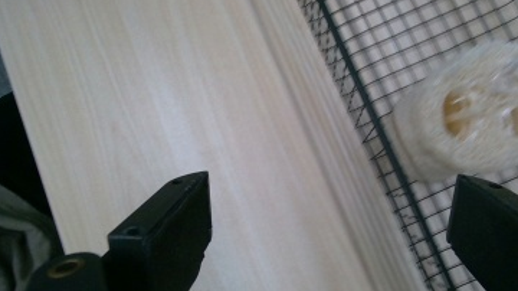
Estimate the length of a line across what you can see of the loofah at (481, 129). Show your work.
Physical size: about 5.8 cm
Edge pixels: (448, 62), (501, 169)
Apparent size = sqrt((501 - 448)^2 + (169 - 62)^2) = 119 px
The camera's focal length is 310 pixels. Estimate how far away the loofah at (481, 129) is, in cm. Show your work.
Distance from the camera = focal length * physical size / apparent size = 310 * 5.8 / 119 = 15.1 cm
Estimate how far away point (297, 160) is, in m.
0.23
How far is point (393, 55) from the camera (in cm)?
23.6
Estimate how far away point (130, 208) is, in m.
0.24
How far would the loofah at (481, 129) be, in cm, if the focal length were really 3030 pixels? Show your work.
Distance from the camera = focal length * physical size / apparent size = 3030 * 5.8 / 119 = 147.7 cm
